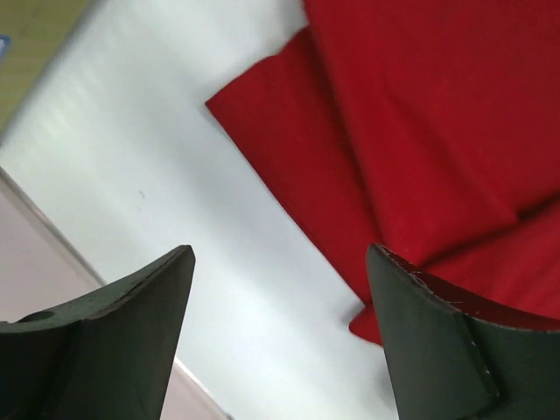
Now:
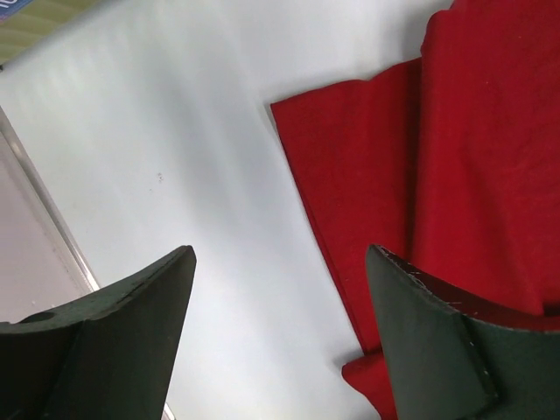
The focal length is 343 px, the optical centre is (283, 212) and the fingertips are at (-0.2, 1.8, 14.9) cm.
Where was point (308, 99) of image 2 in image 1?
[235, 88]
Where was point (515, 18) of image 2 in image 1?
out of view
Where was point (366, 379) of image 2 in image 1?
[371, 327]
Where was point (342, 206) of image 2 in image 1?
[296, 172]
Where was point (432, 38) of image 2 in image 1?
[312, 6]
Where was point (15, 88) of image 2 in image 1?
[21, 148]
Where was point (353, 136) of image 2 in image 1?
[284, 107]
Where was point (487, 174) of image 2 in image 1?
[415, 102]
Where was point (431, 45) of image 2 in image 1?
[314, 12]
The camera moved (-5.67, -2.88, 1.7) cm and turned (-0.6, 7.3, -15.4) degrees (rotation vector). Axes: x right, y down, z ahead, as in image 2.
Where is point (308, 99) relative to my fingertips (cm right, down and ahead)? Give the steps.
In image 1: (235, 88)
Lens distortion: small
Corrected for the turn = (235, 88) rotated by (0.6, -7.3, 15.4) degrees = (226, 67)
Parallax in x = 226 - 308 = -82 px
Pixels from centre = 226 - 283 = -57 px
Depth = (focal length · move right - pixels from centre · move ahead) / parallax = (343 · (-5.67) - (-57) · 1.7) / (-82) = (-1944.81 - (-96.9)) / (-82) = -1847.91 / (-82) = 22.5 cm
Right of the camera = (x - centre x) · depth / focal length = (308 - 283) · 22.5 / 343 = 1.6 cm
Down from the camera = (y - centre y) · depth / focal length = (99 - 212) · 22.5 / 343 = -7.4 cm
Offset = (right, down, depth) - fingertips = (1.6, -7.4, 22.5) - (-0.2, 1.8, 14.9) = (1.8, -9.2, 7.6) cm
Would the fingertips close on that exact spot? no
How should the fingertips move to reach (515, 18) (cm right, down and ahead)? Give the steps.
In image 1: out of view, so can't triangulate
Estimated depth ≈ 19.2 cm
Right of the camera ≈ 13.2 cm
Down from the camera ≈ -11.0 cm
Offset = (right, down, depth) - fingertips = (13.2, -11.0, 19.2) - (-0.2, 1.8, 14.9) = (13.4, -12.8, 4.3) cm
Would the fingertips close on that exact spot? no
